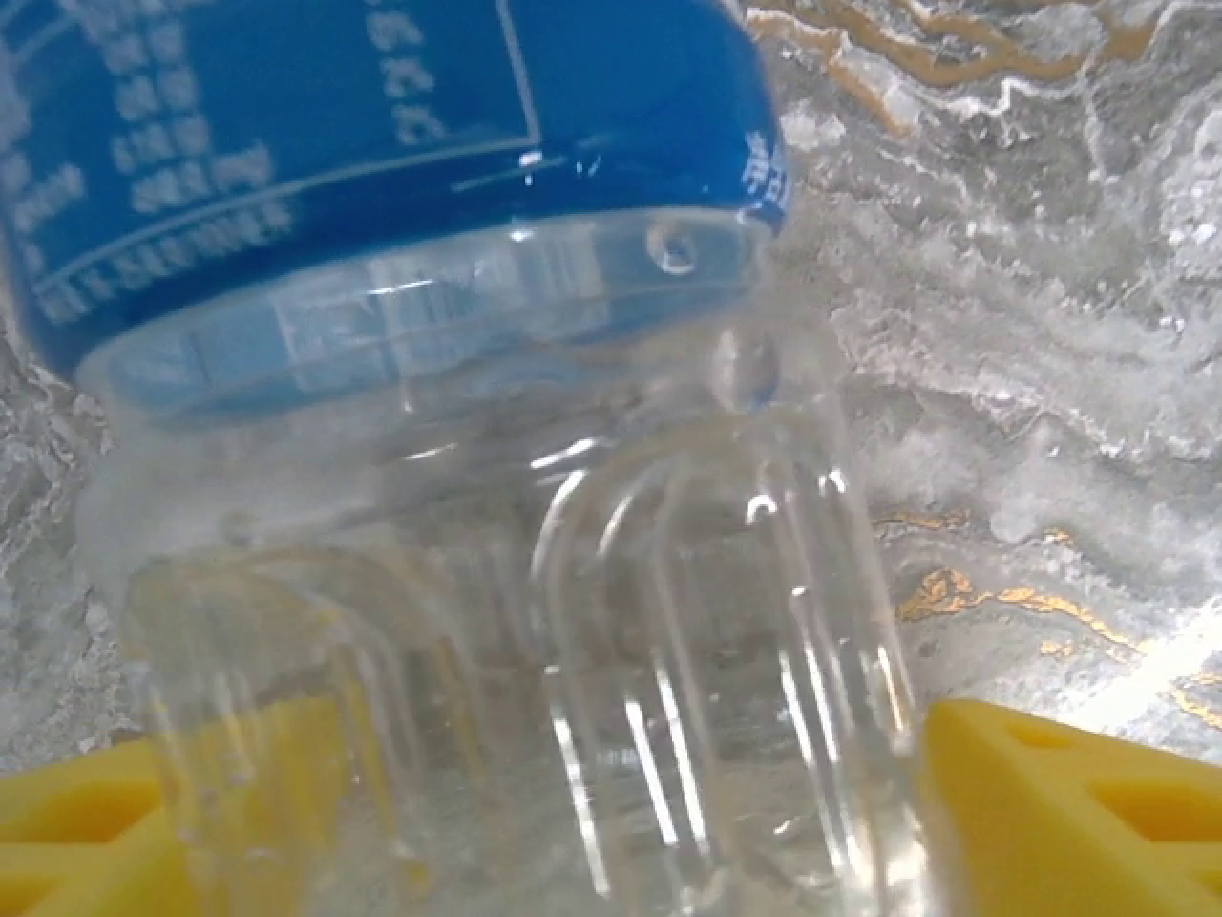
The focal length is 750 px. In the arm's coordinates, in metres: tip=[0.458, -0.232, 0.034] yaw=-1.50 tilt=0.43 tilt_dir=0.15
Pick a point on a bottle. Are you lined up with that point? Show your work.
Bottle: pixel (478, 549)
Going straight down, the gripper lands at: (633, 710)
Gap right in the picture ≈ -0.022 m
Gap up in the picture ≈ 0.022 m
Picture right, in the arm's axes = (cos(yaw), sin(yaw)) = (cos(-1.50), sin(-1.50)) = (0.071, -0.997)
Picture up, in the arm's axes = (-sin(yaw), cos(yaw)) = (0.997, 0.071)
Move = gap right × picture right + gap up × picture up = -0.022 × (0.071, -0.997) + 0.022 × (0.997, 0.071) = (0.020, 0.023) m
New position = tip + move = (0.458, -0.232) + (0.020, 0.023) = (0.478, -0.209) m
Distance to move = √(0.020² + 0.023²) = 0.030 m
Lined up (within 0.02 m)? 0.030 ≥ 0.02, so no
